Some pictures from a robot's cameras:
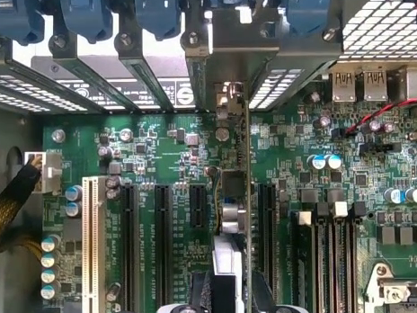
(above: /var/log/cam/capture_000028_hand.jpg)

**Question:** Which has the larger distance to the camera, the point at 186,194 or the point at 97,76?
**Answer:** point at 186,194

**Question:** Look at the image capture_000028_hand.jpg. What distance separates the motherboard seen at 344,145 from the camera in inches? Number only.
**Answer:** 8.5

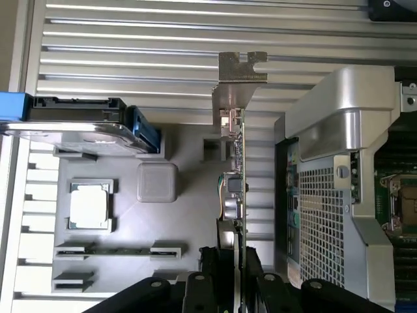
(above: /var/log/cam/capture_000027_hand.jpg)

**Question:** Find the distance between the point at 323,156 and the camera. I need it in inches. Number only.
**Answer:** 8.3

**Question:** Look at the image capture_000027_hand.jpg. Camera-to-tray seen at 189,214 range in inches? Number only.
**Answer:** 12.6

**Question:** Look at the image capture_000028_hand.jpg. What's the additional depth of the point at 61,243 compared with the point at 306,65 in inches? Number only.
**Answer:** 3.7

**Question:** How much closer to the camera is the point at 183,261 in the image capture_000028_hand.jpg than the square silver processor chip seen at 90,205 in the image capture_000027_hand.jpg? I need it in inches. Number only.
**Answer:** 3.5

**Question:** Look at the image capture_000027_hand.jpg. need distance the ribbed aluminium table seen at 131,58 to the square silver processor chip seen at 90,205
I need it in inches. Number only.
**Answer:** 7.8

